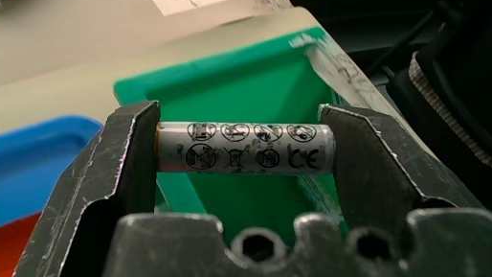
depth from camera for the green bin 193 millimetres
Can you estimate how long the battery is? 46 millimetres
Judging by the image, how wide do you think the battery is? 13 millimetres
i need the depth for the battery 99 millimetres
